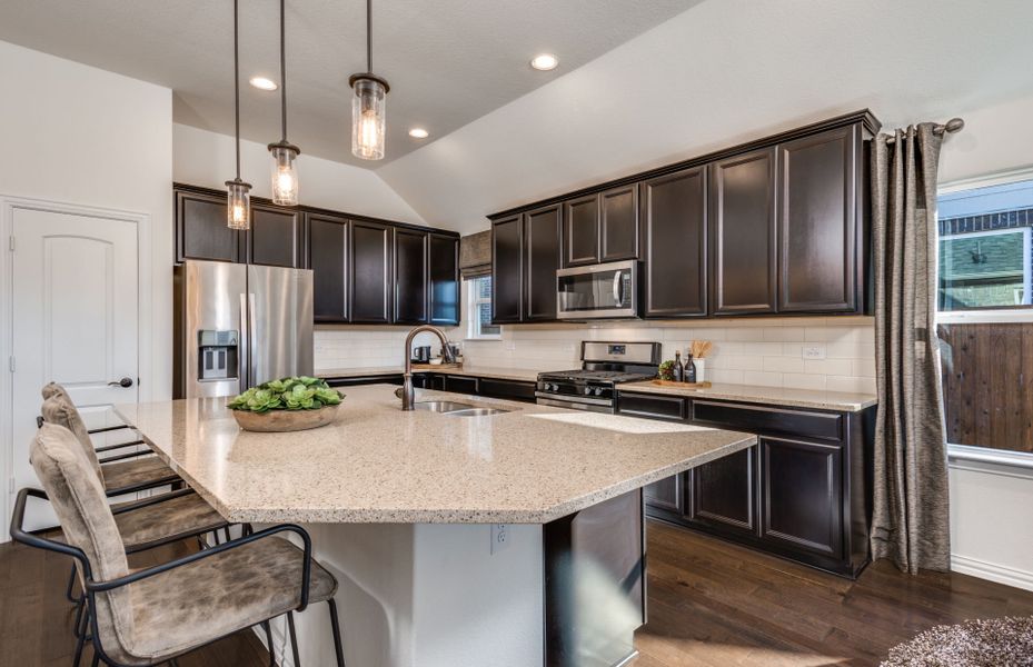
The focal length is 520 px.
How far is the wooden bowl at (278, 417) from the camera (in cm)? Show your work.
Edges: (235, 421), (336, 417)
Actual span ≈ 34.9 cm
Apparent span = sqrt((336 - 235)^2 + (421 - 417)^2) = 101 px
Distance from the camera = focal length * actual span / apparent span = 520 * 34.9 / 101 = 179.7 cm
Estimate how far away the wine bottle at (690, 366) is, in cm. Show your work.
Edges: (689, 353), (690, 383)
Actual span ≈ 19.8 cm
Apparent span = sqrt((690 - 689)^2 + (383 - 353)^2) = 30 px
Distance from the camera = focal length * actual span / apparent span = 520 * 19.8 / 30 = 343.2 cm
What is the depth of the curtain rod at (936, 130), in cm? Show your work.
Edges: (886, 138), (965, 125)
Actual span ≈ 39.8 cm
Apparent span = sqrt((965 - 886)^2 + (138 - 125)^2) = 80 px
Distance from the camera = focal length * actual span / apparent span = 520 * 39.8 / 80 = 258.7 cm
